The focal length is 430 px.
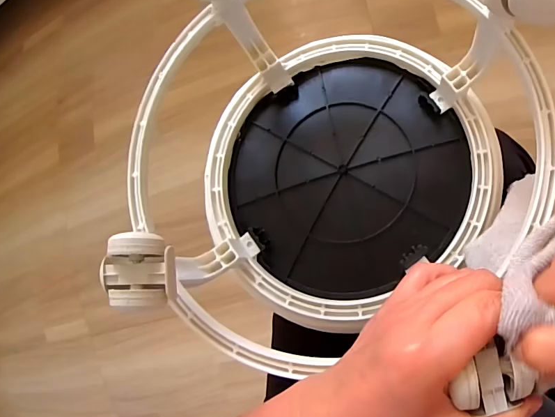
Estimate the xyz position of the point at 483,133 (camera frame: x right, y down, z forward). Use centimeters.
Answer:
(15.8, -6.1, 30.3)

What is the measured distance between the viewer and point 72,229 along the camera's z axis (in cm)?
99.5

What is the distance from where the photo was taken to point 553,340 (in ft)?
0.41

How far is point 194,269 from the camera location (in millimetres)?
322

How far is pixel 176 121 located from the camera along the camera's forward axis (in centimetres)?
116.4

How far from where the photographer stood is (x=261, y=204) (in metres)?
0.36

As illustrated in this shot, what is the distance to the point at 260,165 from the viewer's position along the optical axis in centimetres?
36.5

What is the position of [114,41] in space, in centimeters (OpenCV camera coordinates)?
(-46.8, -42.3, 102.2)

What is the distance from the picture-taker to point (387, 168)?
32.7 centimetres

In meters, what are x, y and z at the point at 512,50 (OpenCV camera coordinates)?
(0.139, -0.103, 0.226)

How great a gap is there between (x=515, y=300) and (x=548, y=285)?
0.01 m

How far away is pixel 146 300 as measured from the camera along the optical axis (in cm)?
21.6

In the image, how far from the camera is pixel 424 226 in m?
0.31
